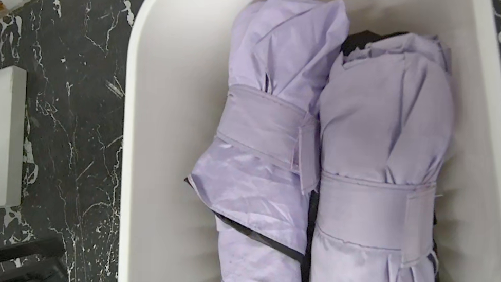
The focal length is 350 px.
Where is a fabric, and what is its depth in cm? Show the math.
Pixel: (387, 104)
Edges: (318, 207), (433, 214)
Size in the image = √((433 − 318)² + (214 − 207)²) = 115 px
Real size ≈ 5.2 cm
Depth = focal length × real size / size in the image = 350 × 5.2 / 115 = 15.8 cm
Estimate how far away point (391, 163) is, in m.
0.149
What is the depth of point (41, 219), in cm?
37.4
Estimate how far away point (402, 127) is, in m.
0.148
